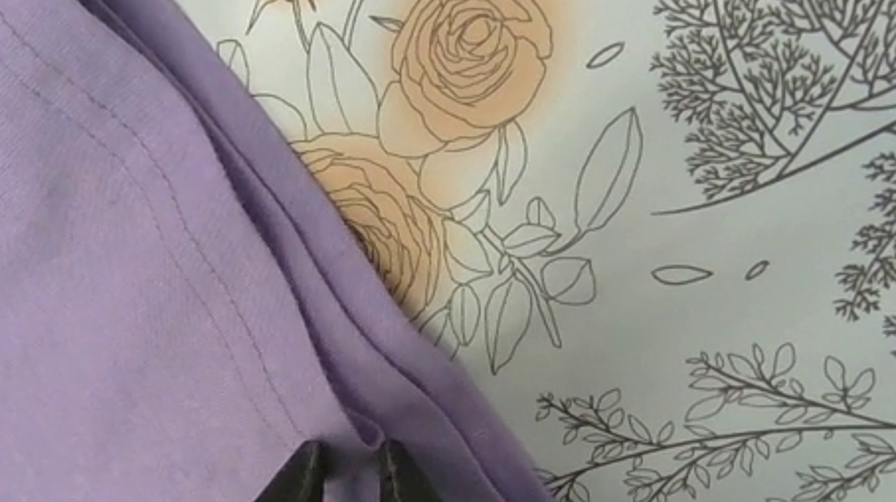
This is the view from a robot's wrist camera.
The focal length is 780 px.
**Question:** Seen in the photo, is the lavender fabric at <82, 307> positioned left or right of the floral cloth at <643, 133>?
**Answer:** Left

**Question:** In the image, is the lavender fabric at <82, 307> up or down from the floral cloth at <643, 133>?
**Answer:** Down

